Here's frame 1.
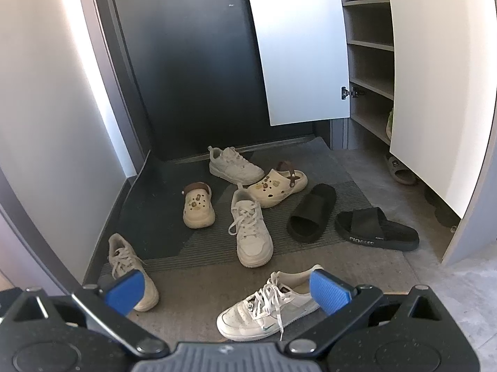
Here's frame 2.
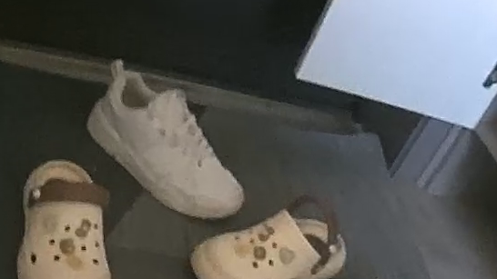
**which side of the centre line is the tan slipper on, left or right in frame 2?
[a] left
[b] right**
a

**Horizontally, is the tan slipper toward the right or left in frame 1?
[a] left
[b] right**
b

